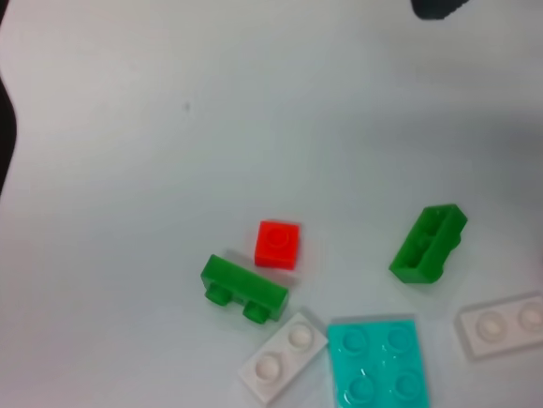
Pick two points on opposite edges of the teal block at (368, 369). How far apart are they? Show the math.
Physical size ~ 3.2 cm
Edges: (333, 372), (423, 365)
Size in the image = sqrt((423 - 333)**2 + (372 - 365)**2) = 90 px
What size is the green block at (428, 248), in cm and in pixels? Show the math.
Physical size ~ 3.4 cm
Edges: (408, 282), (454, 205)
Size in the image = sqrt((454 - 408)**2 + (282 - 205)**2) = 90 px
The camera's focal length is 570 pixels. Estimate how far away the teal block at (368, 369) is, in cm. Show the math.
Distance from the camera = focal length * physical size / size in the image = 570 * 3.2 / 90 = 20.3 cm
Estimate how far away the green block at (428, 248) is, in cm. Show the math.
Distance from the camera = focal length * physical size / size in the image = 570 * 3.4 / 90 = 21.5 cm
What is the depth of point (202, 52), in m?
0.264
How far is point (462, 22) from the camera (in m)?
0.271
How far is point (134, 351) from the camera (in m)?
0.206
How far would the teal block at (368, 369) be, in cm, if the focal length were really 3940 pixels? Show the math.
Distance from the camera = focal length * physical size / size in the image = 3940 * 3.2 / 90 = 140.1 cm
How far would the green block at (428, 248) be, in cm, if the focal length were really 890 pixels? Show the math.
Distance from the camera = focal length * physical size / size in the image = 890 * 3.4 / 90 = 33.6 cm
